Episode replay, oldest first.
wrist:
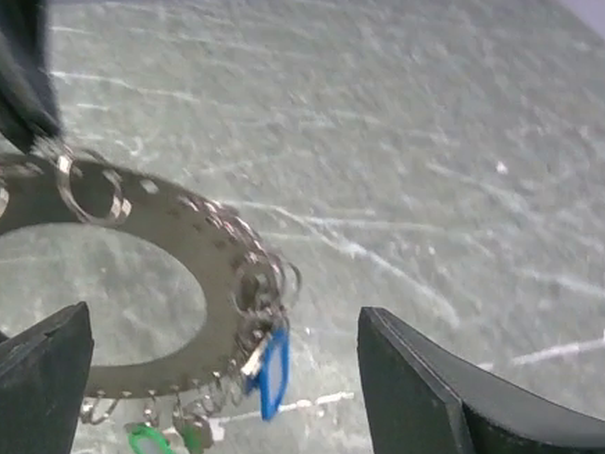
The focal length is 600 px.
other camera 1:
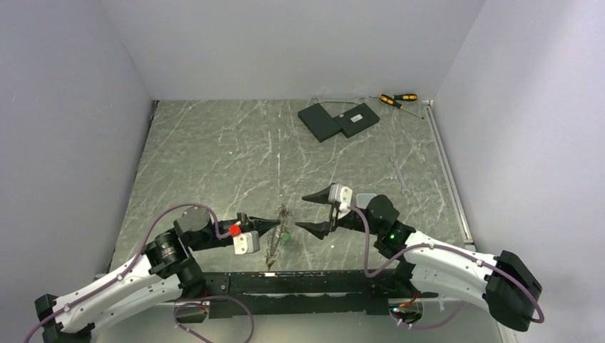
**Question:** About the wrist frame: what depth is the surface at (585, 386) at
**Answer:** 15.9 inches

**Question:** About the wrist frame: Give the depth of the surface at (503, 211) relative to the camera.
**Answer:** 20.2 inches

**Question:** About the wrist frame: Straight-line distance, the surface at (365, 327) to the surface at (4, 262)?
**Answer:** 13.1 inches

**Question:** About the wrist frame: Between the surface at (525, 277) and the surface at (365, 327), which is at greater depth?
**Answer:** the surface at (525, 277)

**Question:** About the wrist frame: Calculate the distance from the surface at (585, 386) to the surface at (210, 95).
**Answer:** 15.2 inches

